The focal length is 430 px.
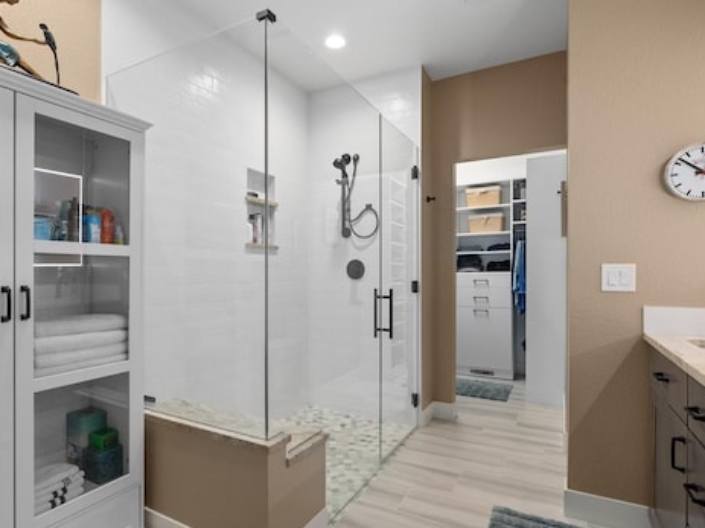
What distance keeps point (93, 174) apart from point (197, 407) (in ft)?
3.58

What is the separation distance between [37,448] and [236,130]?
4.92 ft

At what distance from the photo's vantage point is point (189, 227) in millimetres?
2002

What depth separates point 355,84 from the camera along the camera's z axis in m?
3.72

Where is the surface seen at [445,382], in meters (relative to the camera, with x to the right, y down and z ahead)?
(0.77, 1.00, 3.67)

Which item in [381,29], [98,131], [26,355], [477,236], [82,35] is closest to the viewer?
[26,355]

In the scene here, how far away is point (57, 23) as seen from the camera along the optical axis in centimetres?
186

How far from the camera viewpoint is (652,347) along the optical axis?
1.98 metres

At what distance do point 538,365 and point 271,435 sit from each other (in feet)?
10.7

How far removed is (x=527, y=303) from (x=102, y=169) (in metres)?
3.76

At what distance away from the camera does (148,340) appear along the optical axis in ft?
6.28

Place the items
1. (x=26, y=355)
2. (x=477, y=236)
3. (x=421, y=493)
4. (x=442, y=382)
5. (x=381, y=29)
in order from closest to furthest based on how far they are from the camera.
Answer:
(x=26, y=355)
(x=421, y=493)
(x=381, y=29)
(x=442, y=382)
(x=477, y=236)

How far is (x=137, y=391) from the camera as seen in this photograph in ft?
5.79

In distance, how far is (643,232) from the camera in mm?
2105

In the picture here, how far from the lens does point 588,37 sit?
222 centimetres

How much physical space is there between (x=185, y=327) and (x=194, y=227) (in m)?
0.48

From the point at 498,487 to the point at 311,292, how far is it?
1.53m

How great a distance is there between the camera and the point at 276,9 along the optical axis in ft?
8.83

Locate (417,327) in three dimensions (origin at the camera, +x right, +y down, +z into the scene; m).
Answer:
(0.51, 0.51, 3.44)

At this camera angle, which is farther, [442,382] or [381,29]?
[442,382]

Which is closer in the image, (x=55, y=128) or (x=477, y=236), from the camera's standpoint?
(x=55, y=128)

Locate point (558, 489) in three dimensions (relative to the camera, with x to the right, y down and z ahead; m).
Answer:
(1.14, 1.26, 2.45)

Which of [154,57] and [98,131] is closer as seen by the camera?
[98,131]
